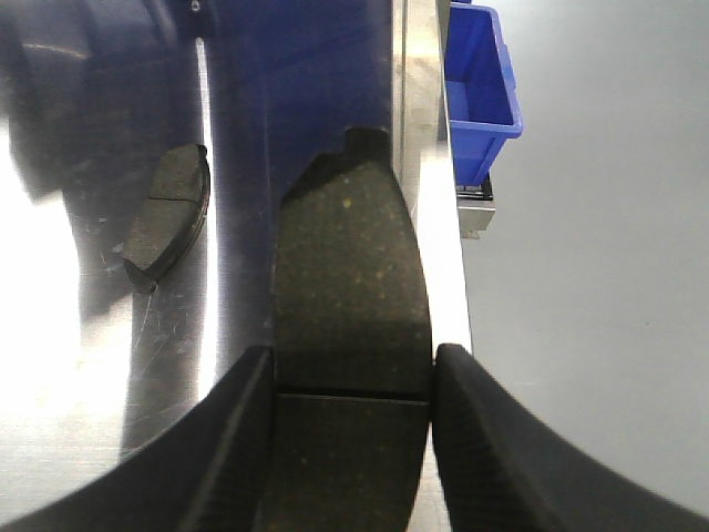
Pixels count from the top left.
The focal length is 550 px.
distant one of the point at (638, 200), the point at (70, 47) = point at (638, 200)
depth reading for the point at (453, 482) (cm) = 10
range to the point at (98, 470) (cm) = 27
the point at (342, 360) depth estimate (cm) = 11
